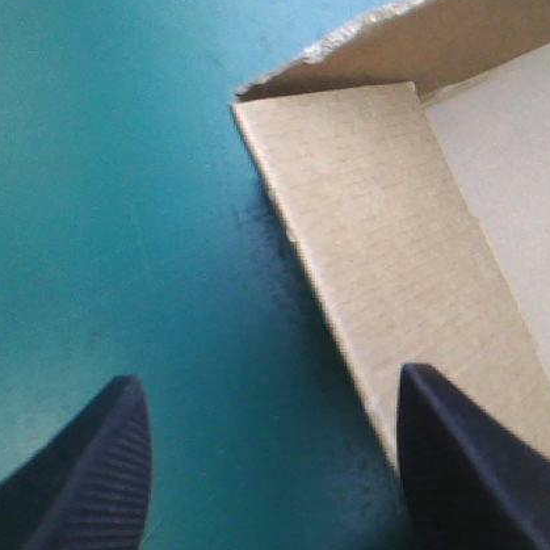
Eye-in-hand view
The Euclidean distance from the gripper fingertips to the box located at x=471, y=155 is 0.223 m.
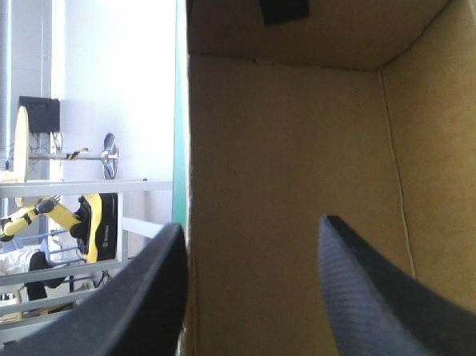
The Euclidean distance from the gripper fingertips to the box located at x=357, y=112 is 0.144 m.
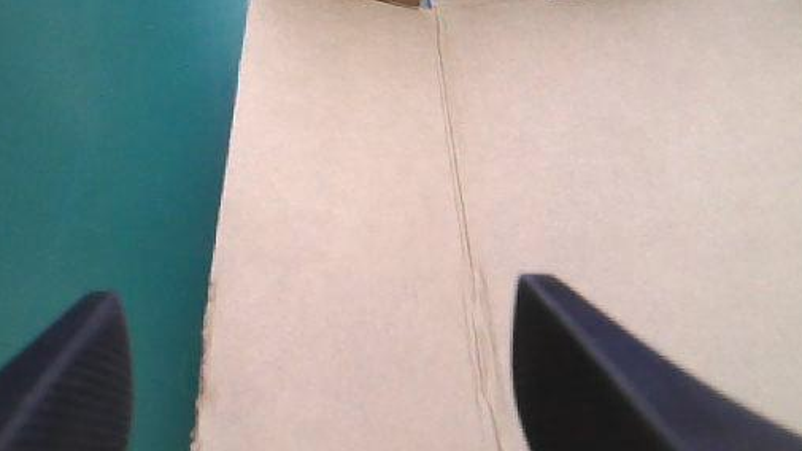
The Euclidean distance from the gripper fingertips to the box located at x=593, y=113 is 0.276 m.
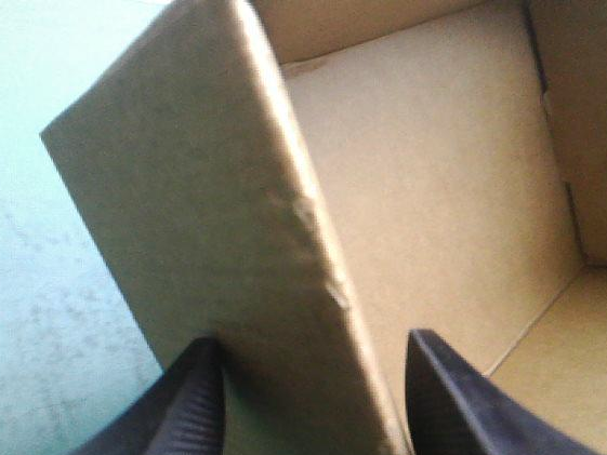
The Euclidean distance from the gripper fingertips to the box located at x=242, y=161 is 0.054 m.
